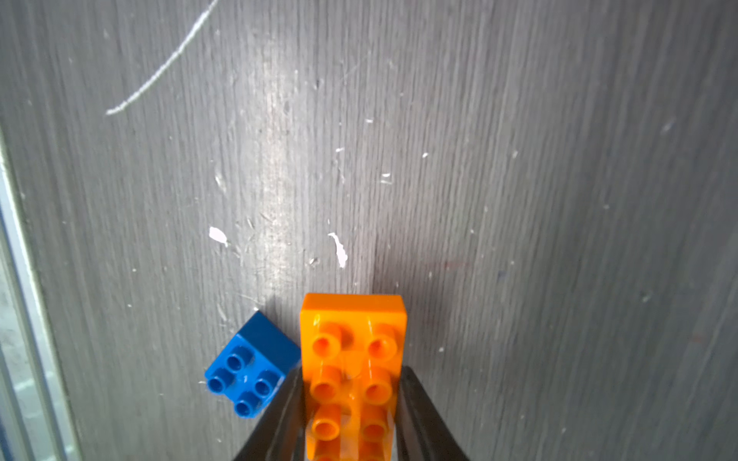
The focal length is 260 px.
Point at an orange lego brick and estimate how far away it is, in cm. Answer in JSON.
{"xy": [352, 327], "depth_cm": 7.8}
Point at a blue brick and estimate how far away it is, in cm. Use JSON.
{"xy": [244, 375], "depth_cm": 12.0}
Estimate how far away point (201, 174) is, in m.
0.122
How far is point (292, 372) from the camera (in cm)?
8.9
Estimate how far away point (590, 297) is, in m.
0.107
